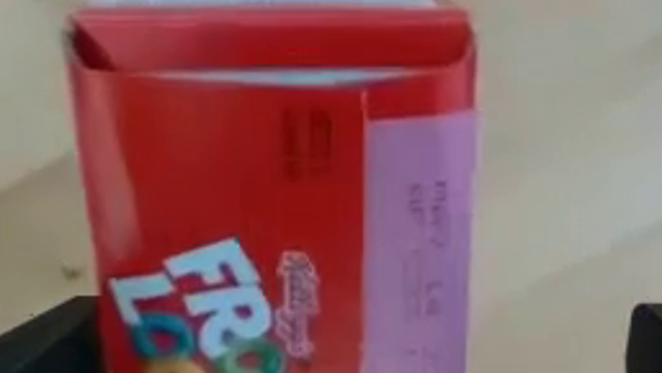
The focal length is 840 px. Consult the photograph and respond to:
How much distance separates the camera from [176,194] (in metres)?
0.084

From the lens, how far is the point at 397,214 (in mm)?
86

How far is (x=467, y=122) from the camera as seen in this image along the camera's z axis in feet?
0.277

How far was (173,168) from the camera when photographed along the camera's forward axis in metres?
0.083

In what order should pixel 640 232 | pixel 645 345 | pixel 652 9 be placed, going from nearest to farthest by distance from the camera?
pixel 645 345 < pixel 652 9 < pixel 640 232

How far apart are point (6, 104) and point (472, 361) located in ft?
0.476

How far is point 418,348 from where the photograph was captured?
0.093 m

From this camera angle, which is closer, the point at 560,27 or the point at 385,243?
the point at 385,243

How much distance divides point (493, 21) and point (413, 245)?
12.9cm

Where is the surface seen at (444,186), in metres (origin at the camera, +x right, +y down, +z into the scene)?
(0.011, 0.000, 0.086)

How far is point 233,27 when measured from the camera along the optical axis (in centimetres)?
8.0

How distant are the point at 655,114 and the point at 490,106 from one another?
0.140ft

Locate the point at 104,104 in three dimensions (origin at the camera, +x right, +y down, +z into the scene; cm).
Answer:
(-2.2, -0.8, 8.1)

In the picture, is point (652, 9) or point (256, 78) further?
point (652, 9)

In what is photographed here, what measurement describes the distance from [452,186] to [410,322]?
0.63 inches

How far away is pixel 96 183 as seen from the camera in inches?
3.32

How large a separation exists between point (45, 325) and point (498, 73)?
144 mm

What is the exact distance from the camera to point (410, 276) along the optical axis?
0.089 meters

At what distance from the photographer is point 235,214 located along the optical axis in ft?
0.276

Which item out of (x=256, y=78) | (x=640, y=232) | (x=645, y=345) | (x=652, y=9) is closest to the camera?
(x=256, y=78)

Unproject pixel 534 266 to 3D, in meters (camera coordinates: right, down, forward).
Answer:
(0.055, 0.022, 0.230)

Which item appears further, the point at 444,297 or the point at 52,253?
the point at 52,253

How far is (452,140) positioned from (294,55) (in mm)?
18
